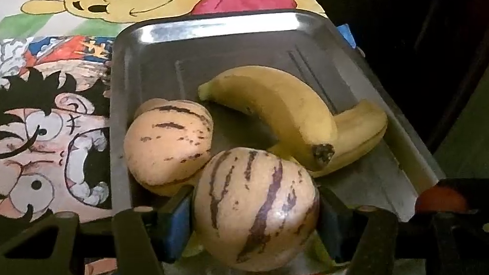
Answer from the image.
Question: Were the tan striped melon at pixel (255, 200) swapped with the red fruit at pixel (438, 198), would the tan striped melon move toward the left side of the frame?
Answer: No

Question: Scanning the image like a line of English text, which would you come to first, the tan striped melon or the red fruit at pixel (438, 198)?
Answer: The tan striped melon

